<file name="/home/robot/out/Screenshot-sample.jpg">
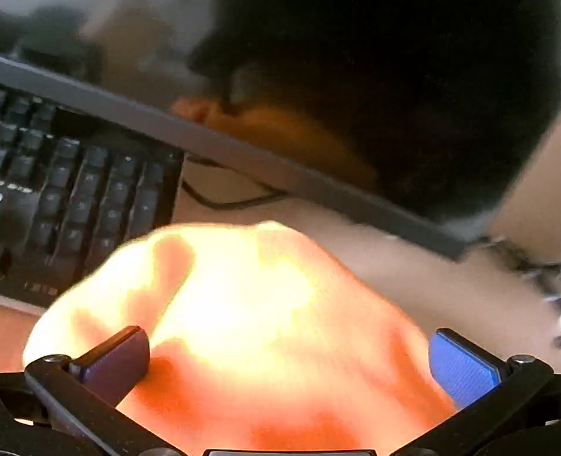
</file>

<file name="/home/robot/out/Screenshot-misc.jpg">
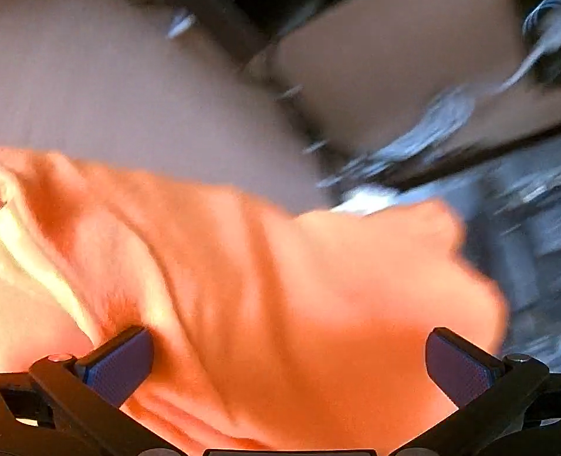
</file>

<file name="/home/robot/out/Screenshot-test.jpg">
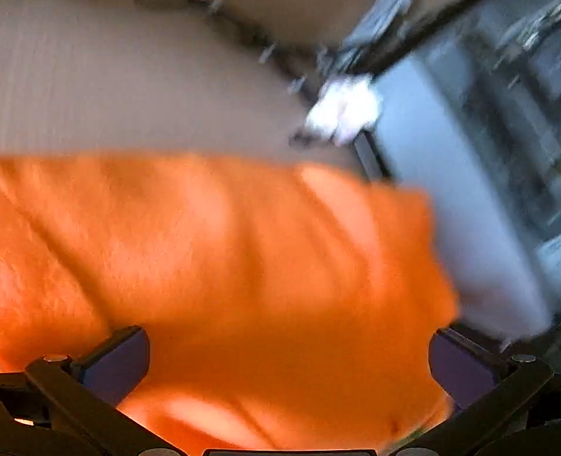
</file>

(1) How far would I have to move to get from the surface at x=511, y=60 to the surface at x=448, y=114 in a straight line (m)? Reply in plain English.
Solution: The distance is about 0.089 metres.
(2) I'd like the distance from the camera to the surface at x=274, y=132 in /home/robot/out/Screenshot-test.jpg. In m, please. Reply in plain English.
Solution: It's roughly 0.380 metres from the lens.
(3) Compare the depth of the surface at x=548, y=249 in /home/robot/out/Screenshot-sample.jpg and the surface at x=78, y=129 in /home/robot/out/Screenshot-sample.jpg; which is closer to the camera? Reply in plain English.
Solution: It looks like the surface at x=78, y=129 in /home/robot/out/Screenshot-sample.jpg is nearer.
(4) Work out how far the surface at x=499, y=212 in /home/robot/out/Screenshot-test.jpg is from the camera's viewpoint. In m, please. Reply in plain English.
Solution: It's about 0.374 metres away.
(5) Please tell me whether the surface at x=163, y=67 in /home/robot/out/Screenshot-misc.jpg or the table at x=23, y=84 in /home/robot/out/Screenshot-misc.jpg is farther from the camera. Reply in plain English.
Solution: The surface at x=163, y=67 in /home/robot/out/Screenshot-misc.jpg, it's more distant.
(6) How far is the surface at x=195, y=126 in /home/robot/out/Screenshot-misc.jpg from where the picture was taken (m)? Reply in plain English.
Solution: Approximately 0.307 metres.
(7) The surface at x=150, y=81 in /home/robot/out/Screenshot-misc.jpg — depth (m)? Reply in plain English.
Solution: 0.275 metres, roughly.
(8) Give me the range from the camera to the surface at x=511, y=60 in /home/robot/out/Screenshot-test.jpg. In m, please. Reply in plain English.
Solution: 0.369 metres from the camera.
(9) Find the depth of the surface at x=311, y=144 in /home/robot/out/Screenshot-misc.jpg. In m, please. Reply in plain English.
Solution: It's roughly 0.495 metres from the lens.
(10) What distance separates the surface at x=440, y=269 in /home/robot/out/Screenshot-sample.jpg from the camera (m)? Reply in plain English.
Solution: Somewhere near 0.446 metres.
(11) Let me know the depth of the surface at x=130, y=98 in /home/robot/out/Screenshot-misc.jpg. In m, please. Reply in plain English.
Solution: 0.254 metres, roughly.
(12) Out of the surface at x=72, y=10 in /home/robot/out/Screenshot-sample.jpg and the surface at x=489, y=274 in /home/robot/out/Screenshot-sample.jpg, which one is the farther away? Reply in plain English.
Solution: The surface at x=489, y=274 in /home/robot/out/Screenshot-sample.jpg, by depth.
